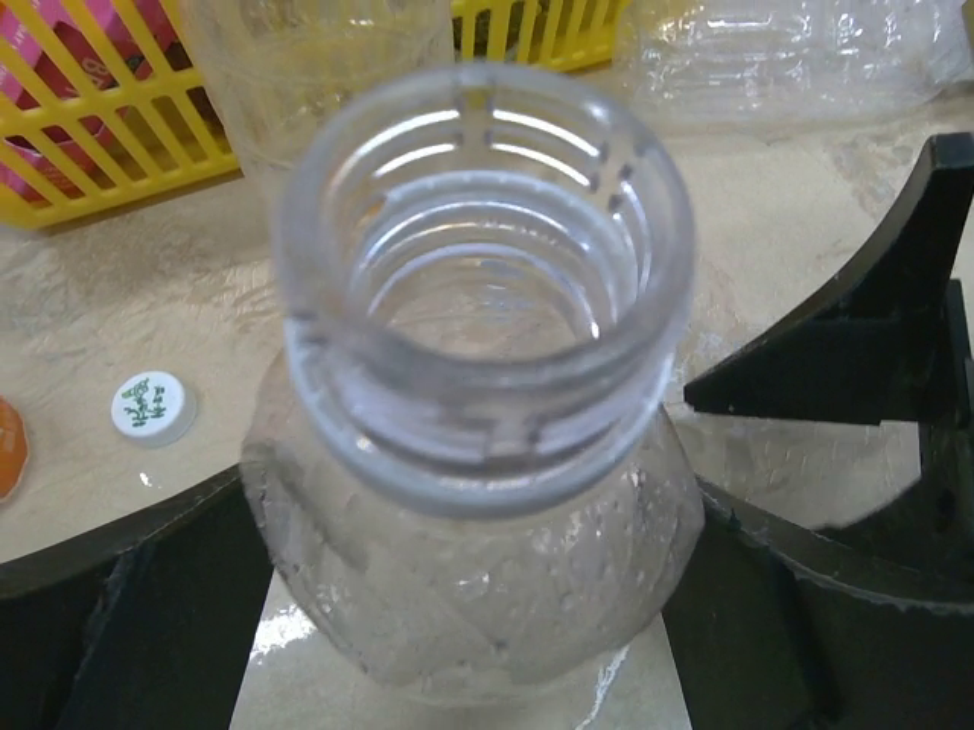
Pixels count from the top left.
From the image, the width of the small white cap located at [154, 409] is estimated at three centimetres.
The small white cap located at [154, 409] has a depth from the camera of twenty-four centimetres.
